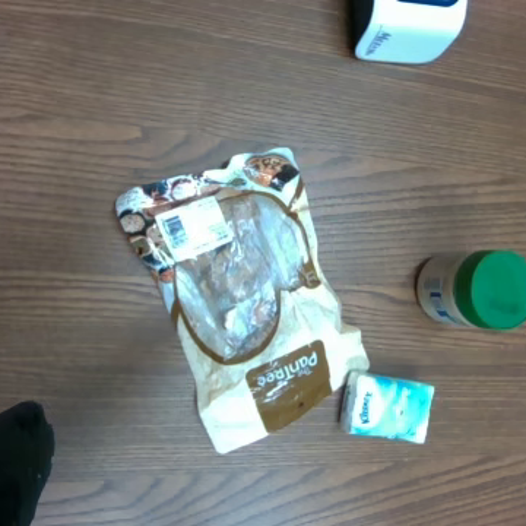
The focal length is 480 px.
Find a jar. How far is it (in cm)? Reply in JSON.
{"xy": [477, 287], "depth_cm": 37.4}
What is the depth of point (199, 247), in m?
0.370
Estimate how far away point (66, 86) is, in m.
0.372
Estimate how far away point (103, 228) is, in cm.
37.6
